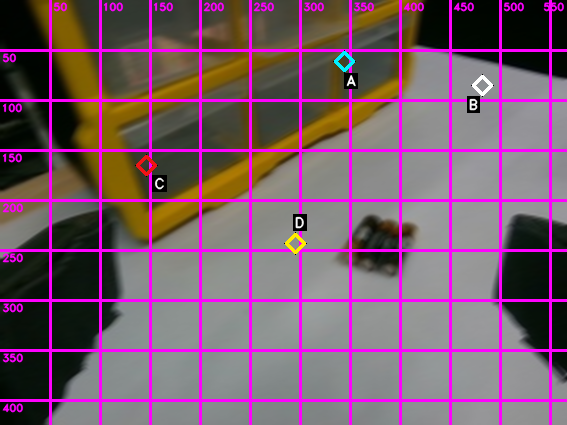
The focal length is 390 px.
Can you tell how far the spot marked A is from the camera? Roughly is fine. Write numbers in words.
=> Sixteen inches
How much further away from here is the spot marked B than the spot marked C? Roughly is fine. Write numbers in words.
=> Nine inches
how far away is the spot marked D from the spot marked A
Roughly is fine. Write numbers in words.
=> Eight inches
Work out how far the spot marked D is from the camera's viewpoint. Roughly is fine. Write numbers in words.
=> Thirteen inches
